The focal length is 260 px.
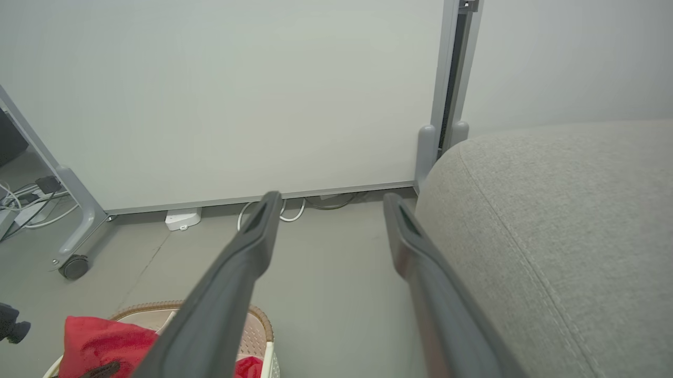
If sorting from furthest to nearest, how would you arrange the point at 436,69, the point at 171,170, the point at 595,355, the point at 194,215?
the point at 194,215 → the point at 171,170 → the point at 436,69 → the point at 595,355

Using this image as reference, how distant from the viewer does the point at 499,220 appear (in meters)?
0.233

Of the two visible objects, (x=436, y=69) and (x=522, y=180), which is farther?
(x=436, y=69)

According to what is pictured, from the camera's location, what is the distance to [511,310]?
188 millimetres

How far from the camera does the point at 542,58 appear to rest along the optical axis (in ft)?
1.694

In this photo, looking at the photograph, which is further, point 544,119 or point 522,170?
point 544,119

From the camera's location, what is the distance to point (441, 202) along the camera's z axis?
0.318 m

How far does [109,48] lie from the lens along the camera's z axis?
48.4 cm

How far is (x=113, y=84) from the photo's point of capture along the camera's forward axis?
0.526 m

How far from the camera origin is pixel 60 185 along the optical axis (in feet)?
3.248

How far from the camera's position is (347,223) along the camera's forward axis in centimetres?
71.4

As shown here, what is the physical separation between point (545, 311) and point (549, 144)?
0.208 meters

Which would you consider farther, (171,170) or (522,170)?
(171,170)

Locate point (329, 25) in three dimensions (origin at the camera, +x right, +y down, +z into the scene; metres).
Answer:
(-0.009, -0.303, 0.477)

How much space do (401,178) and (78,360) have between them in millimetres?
668

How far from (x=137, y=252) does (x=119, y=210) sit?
14.5 cm

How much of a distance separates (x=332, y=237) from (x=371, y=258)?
0.118 metres

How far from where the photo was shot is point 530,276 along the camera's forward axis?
18.7 cm

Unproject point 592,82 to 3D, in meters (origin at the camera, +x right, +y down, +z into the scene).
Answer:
(0.578, -0.234, 0.544)

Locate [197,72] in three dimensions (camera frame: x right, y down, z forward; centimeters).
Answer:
(-27.9, -23.4, 51.9)

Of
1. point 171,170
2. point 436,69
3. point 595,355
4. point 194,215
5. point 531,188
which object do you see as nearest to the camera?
point 595,355

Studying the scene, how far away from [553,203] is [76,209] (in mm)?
1331

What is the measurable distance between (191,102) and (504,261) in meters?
0.622
